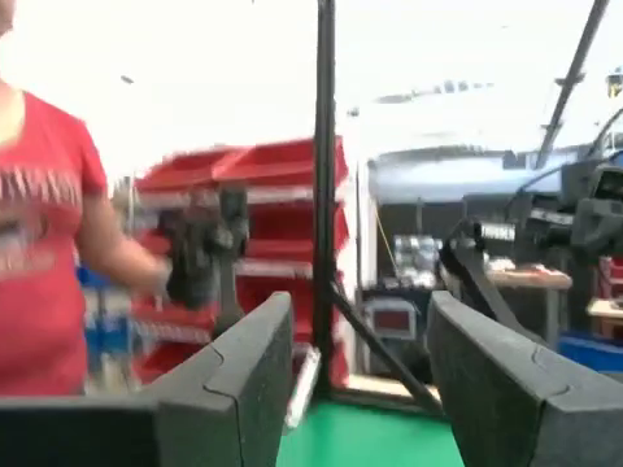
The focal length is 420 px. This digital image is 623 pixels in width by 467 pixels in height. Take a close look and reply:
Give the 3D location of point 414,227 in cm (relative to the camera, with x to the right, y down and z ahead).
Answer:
(118.9, -6.7, 481.0)

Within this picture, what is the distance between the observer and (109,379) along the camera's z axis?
3.29 meters

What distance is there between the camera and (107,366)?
331.6 cm

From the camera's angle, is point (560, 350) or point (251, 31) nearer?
point (560, 350)

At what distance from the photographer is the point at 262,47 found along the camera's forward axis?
3188 mm

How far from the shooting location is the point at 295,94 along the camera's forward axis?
3.49 meters

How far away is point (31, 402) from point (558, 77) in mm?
3672

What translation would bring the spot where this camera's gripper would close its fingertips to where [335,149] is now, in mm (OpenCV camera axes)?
(37, -191, 755)

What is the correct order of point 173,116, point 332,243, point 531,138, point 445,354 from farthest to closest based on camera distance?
1. point 531,138
2. point 173,116
3. point 332,243
4. point 445,354

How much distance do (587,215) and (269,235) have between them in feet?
4.68

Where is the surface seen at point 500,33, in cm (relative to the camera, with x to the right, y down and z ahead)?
(135.4, -143.8, 296.1)

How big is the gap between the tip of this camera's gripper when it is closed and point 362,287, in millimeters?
2832

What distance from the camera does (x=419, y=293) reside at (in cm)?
271.8

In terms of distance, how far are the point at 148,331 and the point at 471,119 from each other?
329.7cm

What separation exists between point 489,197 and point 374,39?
2366mm

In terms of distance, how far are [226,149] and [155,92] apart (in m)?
1.81

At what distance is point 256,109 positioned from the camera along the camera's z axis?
3603 millimetres

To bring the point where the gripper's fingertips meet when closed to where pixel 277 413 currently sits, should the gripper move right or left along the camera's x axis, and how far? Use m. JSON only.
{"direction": "left", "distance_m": 0.020}

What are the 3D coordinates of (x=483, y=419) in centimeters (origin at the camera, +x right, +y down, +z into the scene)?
(3.1, 3.4, 7.5)

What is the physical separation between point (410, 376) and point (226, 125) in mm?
3217

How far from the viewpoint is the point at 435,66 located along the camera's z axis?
3.40 m

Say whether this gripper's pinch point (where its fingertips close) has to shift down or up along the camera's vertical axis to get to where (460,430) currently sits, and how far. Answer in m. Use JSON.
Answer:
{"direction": "down", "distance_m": 0.021}

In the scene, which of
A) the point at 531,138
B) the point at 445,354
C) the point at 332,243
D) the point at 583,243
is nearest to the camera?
the point at 445,354

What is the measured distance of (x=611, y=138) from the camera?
400.3 centimetres

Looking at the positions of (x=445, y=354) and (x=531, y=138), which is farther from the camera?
(x=531, y=138)

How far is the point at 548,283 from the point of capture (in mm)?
2408

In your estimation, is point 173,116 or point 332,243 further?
point 173,116
